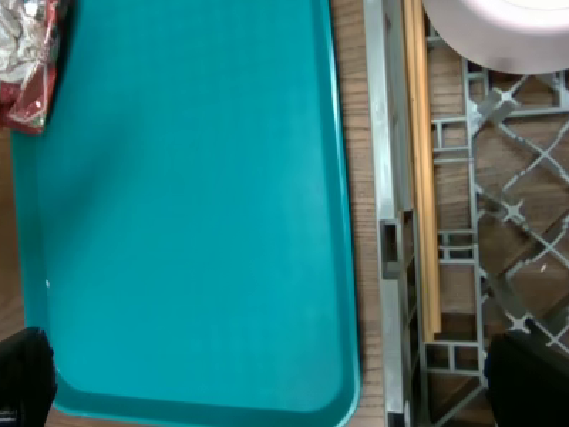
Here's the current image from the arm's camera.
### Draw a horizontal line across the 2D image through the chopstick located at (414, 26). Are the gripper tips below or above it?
below

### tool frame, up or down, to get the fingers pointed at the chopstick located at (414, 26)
up

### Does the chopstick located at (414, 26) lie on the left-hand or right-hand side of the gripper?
right

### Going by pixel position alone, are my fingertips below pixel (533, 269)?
yes

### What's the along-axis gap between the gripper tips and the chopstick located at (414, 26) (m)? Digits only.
0.225

